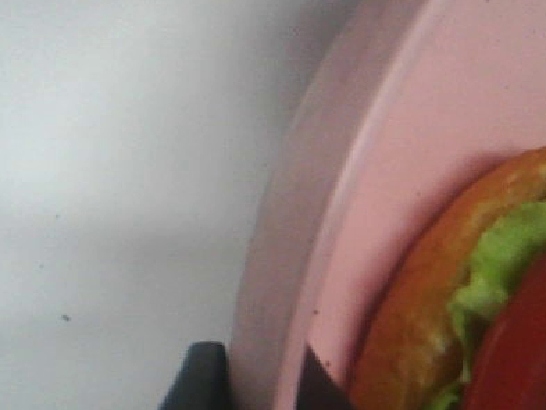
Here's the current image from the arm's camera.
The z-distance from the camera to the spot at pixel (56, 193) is 16.8 centimeters.
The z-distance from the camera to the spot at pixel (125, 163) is 17.7 centimeters.
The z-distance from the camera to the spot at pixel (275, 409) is 8.9 centimeters.
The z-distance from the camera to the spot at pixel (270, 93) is 19.9 centimeters.
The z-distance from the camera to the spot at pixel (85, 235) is 17.5 centimeters.
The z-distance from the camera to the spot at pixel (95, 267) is 18.0 centimeters.
